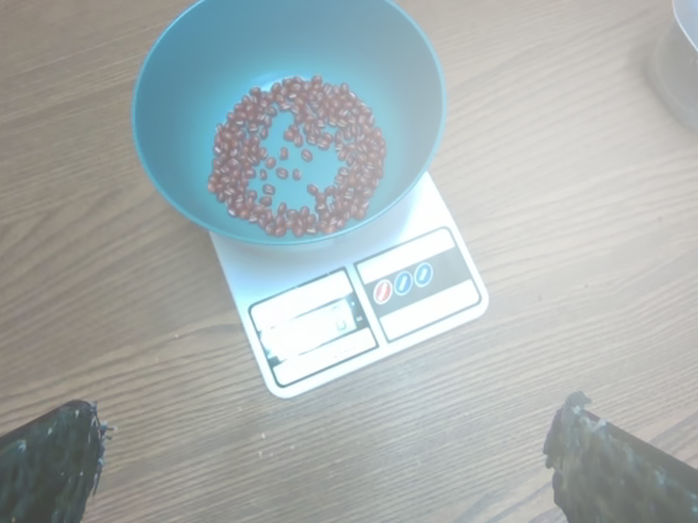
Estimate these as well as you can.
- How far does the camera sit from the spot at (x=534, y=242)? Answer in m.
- 0.33 m from the camera.
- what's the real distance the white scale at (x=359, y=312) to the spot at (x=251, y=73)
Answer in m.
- roughly 0.17 m
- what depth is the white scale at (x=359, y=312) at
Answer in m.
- The depth is 0.30 m.
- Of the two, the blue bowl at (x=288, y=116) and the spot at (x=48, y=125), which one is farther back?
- The spot at (x=48, y=125) is deeper.
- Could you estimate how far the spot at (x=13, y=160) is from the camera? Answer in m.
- Its depth is about 0.35 m.
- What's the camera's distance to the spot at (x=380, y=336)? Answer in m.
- Its depth is about 0.30 m.
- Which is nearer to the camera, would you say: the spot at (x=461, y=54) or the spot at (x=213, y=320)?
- The spot at (x=213, y=320) is closest.
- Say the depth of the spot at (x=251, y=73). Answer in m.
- Depth: 0.31 m.
